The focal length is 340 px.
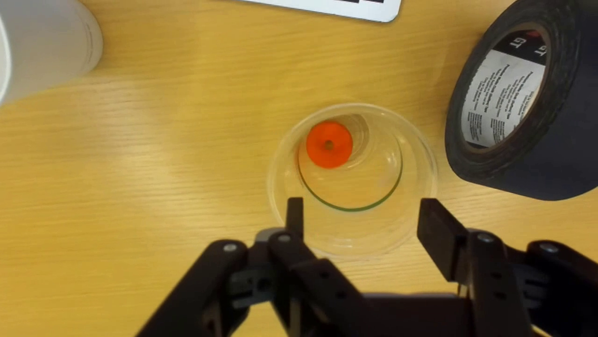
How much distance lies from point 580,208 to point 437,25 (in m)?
0.220

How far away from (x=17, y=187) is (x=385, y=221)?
1.136ft

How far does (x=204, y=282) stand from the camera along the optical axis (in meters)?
0.098

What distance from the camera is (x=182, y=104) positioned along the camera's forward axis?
0.287 meters

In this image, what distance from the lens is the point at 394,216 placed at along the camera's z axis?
32.2 centimetres

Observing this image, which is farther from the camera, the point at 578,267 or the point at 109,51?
the point at 109,51

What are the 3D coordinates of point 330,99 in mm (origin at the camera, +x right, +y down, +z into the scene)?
(25, -58, 283)

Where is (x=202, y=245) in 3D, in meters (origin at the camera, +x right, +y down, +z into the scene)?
(-0.097, 0.075, 0.340)

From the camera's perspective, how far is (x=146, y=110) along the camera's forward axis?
11.39 inches

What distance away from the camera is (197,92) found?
0.283 m

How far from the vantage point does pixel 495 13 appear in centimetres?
25.6

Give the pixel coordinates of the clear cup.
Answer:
[350, 209]

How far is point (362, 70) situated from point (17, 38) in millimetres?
220

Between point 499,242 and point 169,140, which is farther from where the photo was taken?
point 169,140

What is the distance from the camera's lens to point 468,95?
25.7 centimetres

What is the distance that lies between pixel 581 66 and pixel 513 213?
196mm

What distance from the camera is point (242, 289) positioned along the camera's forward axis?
11.3cm

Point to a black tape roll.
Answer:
(579, 135)

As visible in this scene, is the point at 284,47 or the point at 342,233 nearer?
the point at 284,47

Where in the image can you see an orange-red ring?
(321, 152)
